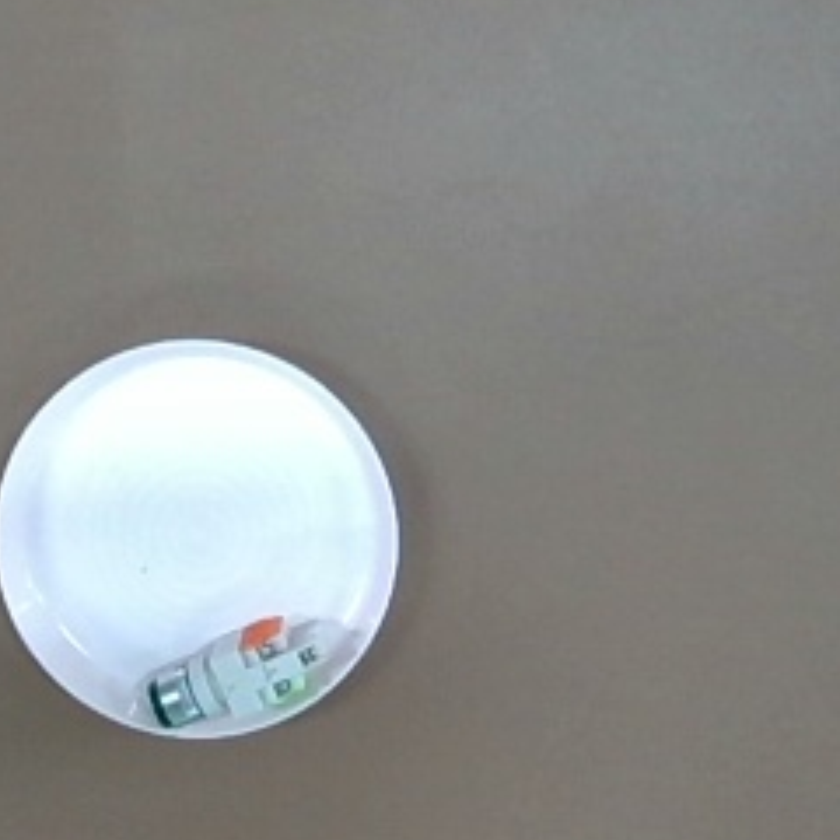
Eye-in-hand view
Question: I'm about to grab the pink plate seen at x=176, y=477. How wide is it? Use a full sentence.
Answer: The real width of the pink plate seen at x=176, y=477 is roughly 0.18 meters.

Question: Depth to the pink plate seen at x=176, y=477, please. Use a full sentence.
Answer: The pink plate seen at x=176, y=477 is at a depth of 0.63 meters.

